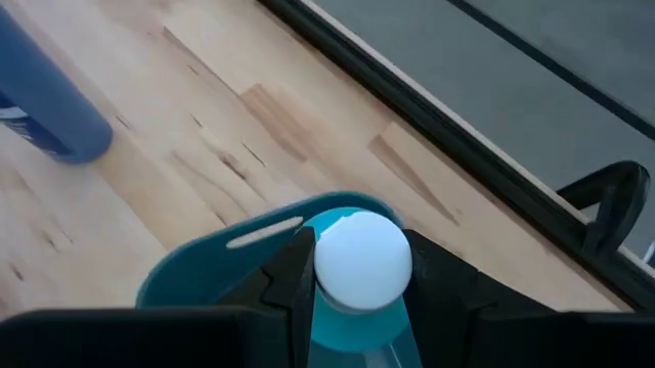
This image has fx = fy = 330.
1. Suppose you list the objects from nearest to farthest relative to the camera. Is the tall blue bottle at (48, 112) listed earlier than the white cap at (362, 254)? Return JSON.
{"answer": "no"}
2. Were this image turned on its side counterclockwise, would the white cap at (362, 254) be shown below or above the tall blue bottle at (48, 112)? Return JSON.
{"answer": "above"}
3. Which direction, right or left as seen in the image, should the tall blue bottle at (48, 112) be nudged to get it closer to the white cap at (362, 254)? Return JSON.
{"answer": "right"}
